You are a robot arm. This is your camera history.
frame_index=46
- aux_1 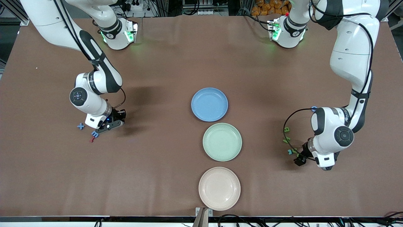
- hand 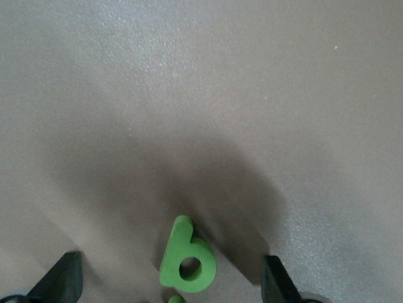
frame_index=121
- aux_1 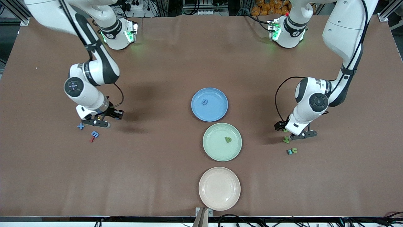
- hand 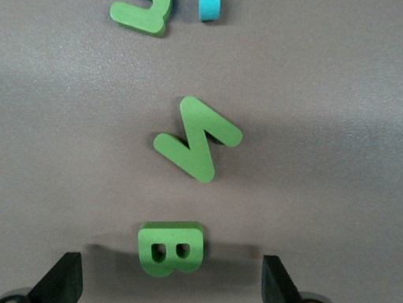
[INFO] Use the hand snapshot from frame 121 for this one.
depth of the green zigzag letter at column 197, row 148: 13.8 cm
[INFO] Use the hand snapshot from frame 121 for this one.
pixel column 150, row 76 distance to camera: 14.1 cm
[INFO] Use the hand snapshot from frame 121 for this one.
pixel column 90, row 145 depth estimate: 14.6 cm
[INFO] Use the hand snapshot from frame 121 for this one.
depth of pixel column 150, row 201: 14.9 cm
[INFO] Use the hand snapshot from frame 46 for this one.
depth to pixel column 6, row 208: 13.8 cm
